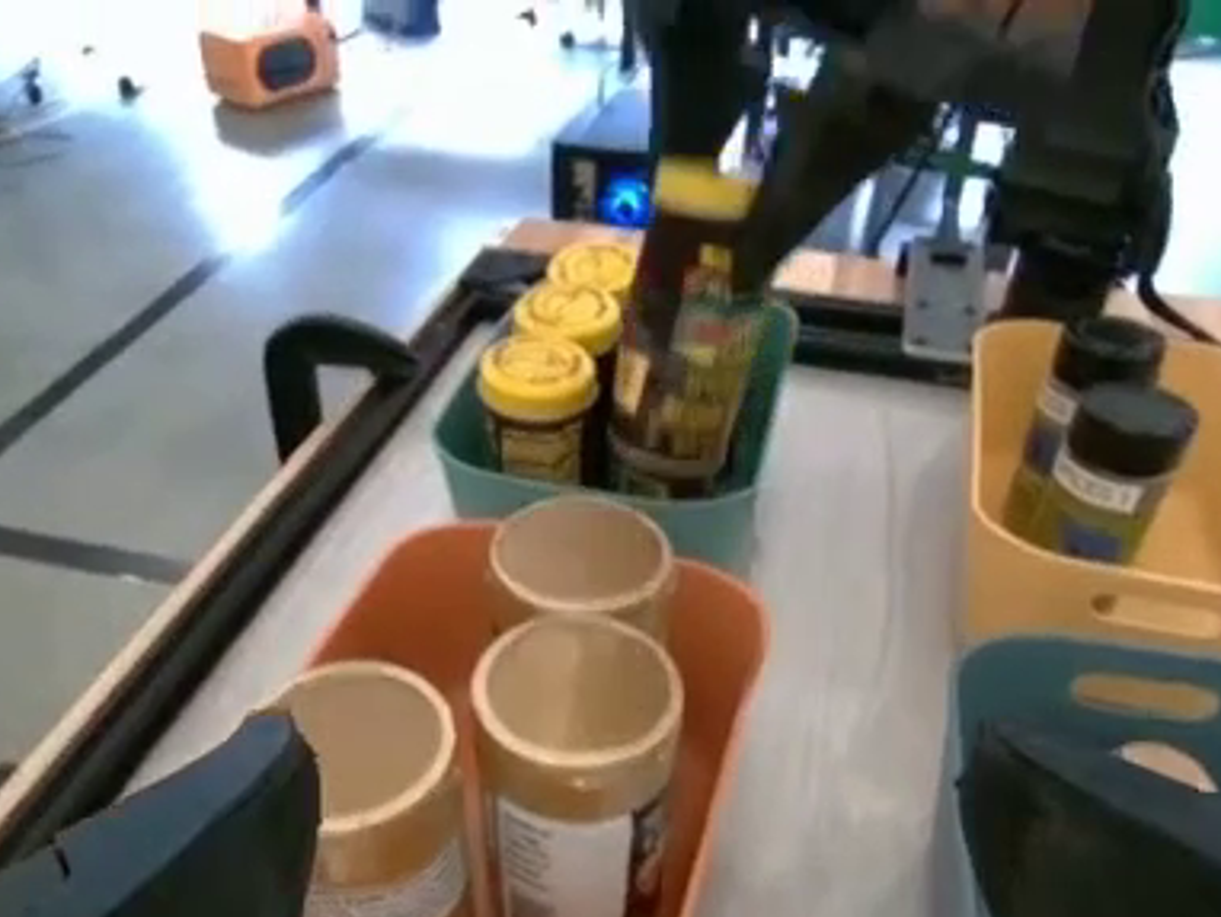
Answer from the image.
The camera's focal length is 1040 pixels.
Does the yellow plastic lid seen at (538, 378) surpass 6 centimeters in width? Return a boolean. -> False
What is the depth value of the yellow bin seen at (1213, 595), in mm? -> Approximately 369 millimeters
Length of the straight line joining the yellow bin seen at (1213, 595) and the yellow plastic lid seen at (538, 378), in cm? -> Approximately 26.4 centimeters
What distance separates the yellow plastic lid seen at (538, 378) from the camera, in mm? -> Approximately 423 millimeters
